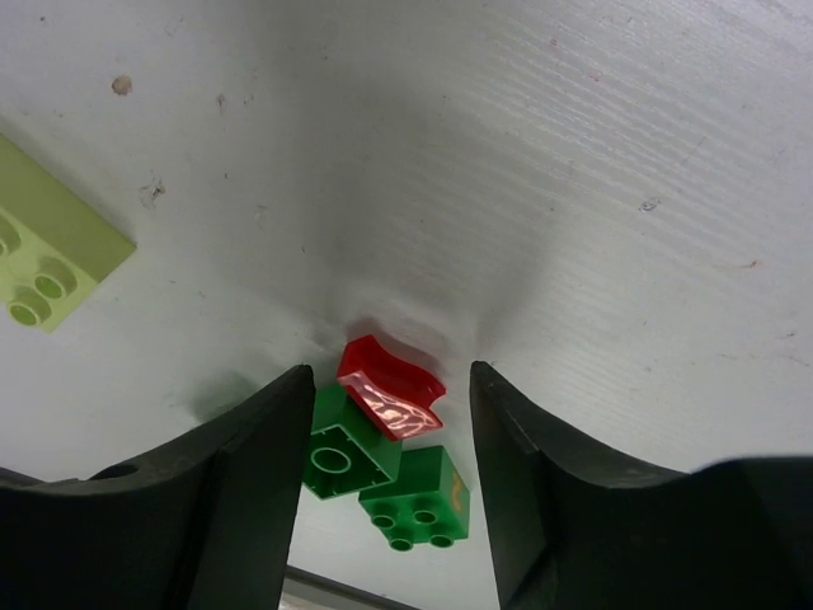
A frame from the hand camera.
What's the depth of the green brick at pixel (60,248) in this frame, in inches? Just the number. 5.1
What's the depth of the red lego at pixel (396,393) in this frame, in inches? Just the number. 5.9
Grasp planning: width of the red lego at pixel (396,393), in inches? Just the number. 0.8
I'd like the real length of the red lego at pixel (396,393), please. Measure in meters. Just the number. 0.037
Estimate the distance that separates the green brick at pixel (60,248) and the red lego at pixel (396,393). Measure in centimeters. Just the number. 9.8
